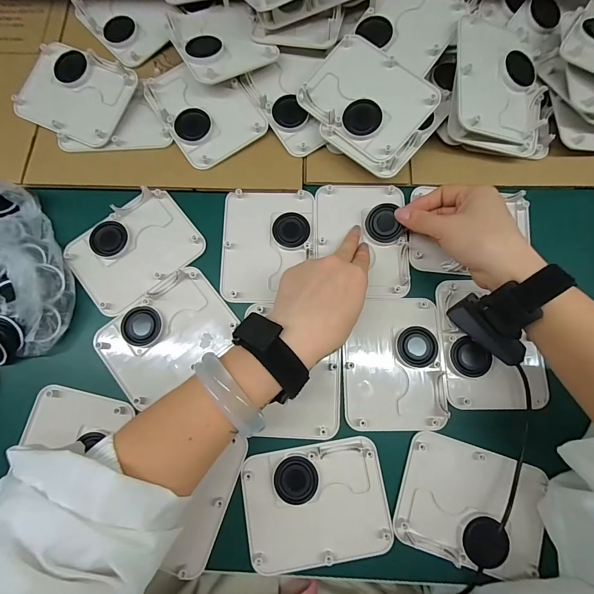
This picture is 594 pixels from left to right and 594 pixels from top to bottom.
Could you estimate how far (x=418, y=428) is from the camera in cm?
30.5

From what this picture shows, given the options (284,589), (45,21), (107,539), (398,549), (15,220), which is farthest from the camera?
(45,21)

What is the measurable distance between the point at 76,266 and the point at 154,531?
26.6cm

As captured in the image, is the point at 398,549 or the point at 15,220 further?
the point at 15,220

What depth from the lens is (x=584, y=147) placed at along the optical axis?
1.115 feet

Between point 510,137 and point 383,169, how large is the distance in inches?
5.44

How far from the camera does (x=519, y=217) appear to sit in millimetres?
352

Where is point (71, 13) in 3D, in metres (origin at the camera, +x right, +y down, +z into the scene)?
(-0.281, -0.353, 0.403)

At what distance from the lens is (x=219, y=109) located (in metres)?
0.359

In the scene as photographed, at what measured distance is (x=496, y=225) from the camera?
0.253 m

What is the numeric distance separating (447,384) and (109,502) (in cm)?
28.6

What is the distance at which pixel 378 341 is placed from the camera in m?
0.322

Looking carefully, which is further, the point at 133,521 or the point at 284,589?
the point at 284,589

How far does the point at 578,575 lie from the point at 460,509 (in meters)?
0.081

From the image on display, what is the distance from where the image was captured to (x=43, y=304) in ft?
1.010

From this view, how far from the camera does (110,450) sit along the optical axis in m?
0.203

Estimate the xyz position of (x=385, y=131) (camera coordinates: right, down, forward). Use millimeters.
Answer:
(91, -169, 331)

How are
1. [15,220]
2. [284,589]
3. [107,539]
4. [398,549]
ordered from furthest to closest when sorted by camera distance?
[284,589] → [15,220] → [398,549] → [107,539]

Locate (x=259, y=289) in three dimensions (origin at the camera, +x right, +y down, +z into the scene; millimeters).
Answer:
(-38, -7, 334)

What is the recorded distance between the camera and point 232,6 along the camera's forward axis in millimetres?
388

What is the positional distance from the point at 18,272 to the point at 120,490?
9.64 inches

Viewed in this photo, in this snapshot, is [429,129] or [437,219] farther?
[429,129]

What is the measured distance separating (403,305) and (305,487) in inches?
7.65
